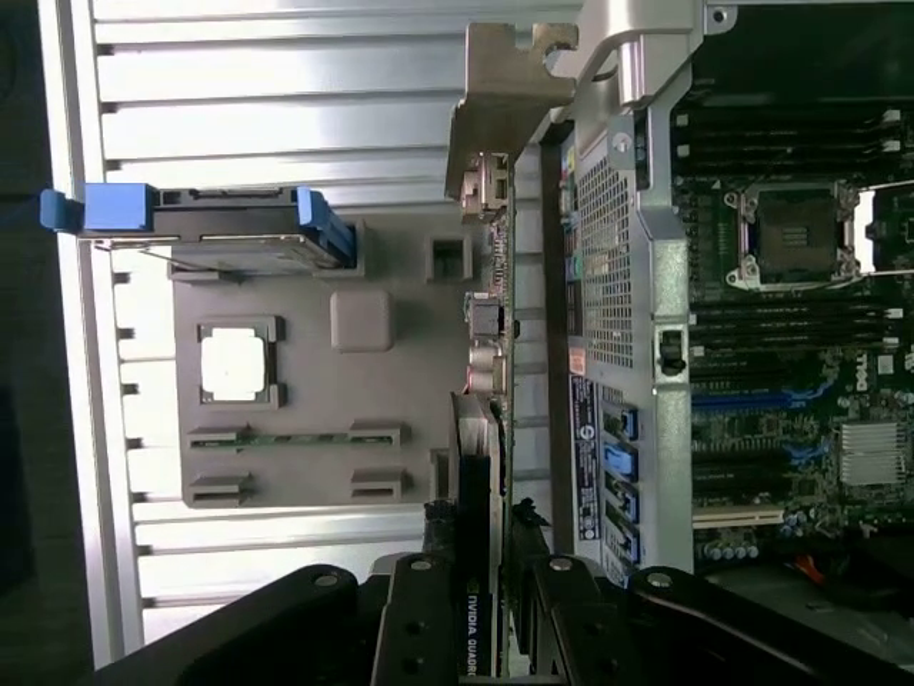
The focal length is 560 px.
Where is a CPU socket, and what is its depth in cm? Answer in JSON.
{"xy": [794, 225], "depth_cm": 39.5}
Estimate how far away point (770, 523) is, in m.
0.405
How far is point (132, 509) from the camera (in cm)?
41.3
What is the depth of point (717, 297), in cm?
39.7
